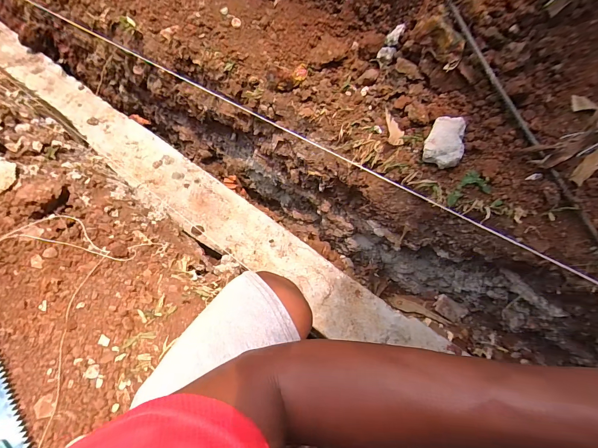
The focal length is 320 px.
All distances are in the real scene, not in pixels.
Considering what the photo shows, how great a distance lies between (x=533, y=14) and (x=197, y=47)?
74.3cm

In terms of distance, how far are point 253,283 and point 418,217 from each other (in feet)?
1.591

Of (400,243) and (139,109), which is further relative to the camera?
(139,109)

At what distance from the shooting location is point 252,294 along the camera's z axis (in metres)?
0.344

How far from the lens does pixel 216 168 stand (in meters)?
1.152

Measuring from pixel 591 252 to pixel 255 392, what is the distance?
0.646 m

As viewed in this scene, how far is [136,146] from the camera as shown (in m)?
0.992

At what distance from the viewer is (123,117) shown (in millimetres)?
1050

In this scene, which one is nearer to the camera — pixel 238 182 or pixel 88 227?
pixel 88 227

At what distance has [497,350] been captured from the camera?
32.70 inches

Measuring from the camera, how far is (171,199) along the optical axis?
0.903m

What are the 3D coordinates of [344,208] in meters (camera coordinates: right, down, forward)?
(0.120, -0.042, 0.860)

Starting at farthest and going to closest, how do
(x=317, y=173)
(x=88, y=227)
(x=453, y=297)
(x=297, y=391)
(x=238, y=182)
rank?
(x=238, y=182) → (x=453, y=297) → (x=317, y=173) → (x=88, y=227) → (x=297, y=391)

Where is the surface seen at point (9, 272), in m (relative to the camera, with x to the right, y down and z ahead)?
(-0.470, 0.078, 0.527)

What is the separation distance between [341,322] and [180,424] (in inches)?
23.99

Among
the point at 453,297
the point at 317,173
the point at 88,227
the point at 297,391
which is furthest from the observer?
the point at 453,297

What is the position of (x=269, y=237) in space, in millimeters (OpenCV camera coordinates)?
(-78, 35, 850)

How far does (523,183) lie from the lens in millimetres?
593

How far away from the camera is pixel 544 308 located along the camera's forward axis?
72.3 centimetres

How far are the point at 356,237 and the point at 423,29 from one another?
51.0cm

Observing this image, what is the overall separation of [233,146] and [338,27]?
45.1 cm

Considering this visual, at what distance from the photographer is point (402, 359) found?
0.747ft

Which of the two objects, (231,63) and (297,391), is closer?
(297,391)
